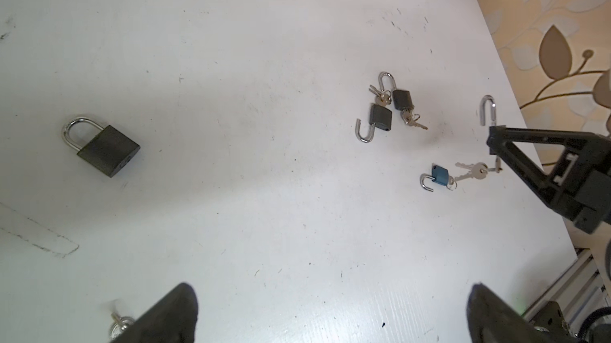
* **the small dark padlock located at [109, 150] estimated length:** 2.3 in.
